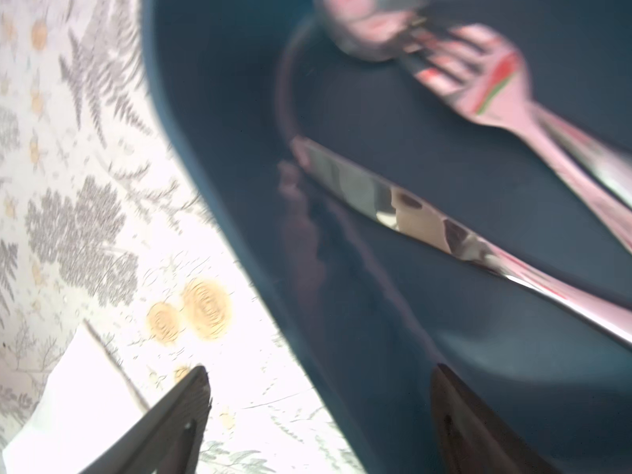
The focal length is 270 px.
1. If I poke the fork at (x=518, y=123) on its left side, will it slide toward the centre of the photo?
no
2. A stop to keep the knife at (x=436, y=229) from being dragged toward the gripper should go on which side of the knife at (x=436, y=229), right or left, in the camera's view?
left
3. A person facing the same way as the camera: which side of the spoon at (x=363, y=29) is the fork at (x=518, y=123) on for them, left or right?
right
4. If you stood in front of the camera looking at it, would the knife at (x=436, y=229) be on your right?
no
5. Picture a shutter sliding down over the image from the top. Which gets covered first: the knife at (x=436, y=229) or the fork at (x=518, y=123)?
the fork
